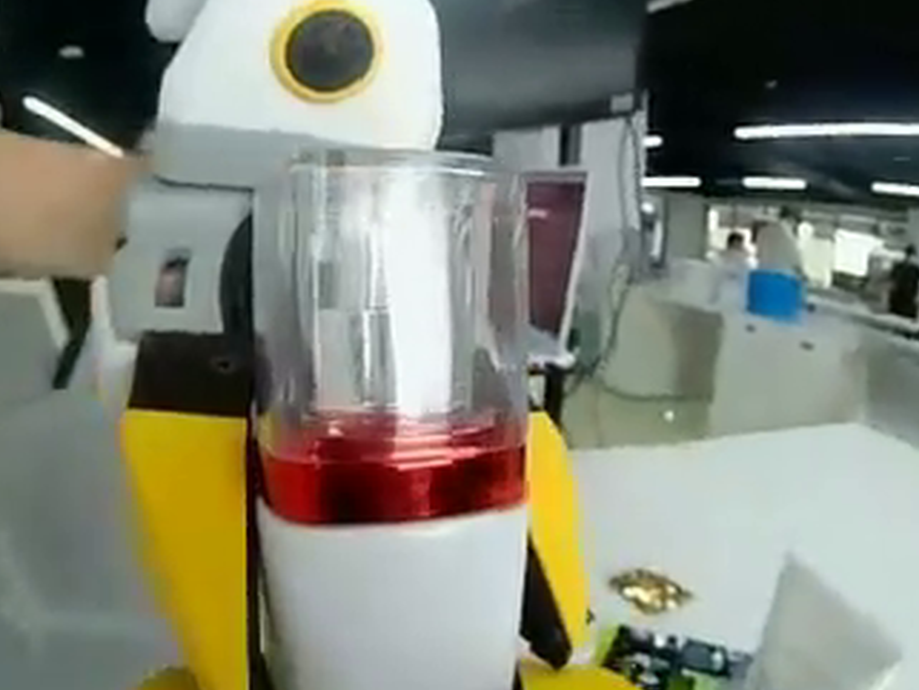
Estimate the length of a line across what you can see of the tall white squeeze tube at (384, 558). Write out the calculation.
Actual size ≈ 3.7 cm
Edge pixels: (261, 558), (525, 558)
Size in the image = 525 - 261 = 264 px
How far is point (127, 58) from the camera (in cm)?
423.4
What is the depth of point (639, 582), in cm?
48.7
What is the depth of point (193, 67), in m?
0.127
